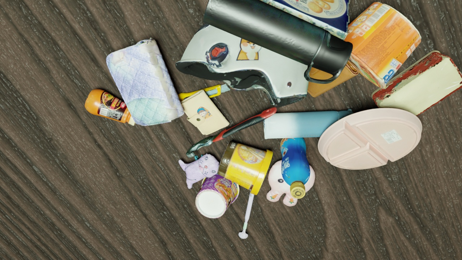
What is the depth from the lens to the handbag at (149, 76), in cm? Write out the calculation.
Edges: (128, 46), (160, 123)
Actual size parallel to the image plane ≈ 19.9 cm
Apparent size = √((160 − 128)² + (123 − 46)²) = 83 px
Focal length ≈ 330 px
Distance from the camera = focal length × actual size / apparent size = 330 × 19.9 / 83 = 79.1 cm
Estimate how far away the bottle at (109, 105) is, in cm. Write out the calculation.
Edges: (85, 107), (134, 121)
Actual size parallel to the image plane ≈ 13.2 cm
Apparent size = √((134 − 85)² + (121 − 107)²) = 51 px
Distance from the camera = focal length × actual size / apparent size = 330 × 13.2 / 51 = 85.4 cm
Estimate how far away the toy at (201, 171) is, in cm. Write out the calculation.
Edges: (185, 174), (219, 162)
Actual size parallel to the image plane ≈ 9.5 cm
Apparent size = √((219 − 185)² + (174 − 162)²) = 36 px
Distance from the camera = focal length × actual size / apparent size = 330 × 9.5 / 36 = 87.1 cm
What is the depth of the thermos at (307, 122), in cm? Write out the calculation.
Edges: (268, 118), (352, 113)
Actual size parallel to the image plane ≈ 20.3 cm
Apparent size = √((352 − 268)² + (118 − 113)²) = 84 px
Distance from the camera = focal length × actual size / apparent size = 330 × 20.3 / 84 = 79.8 cm
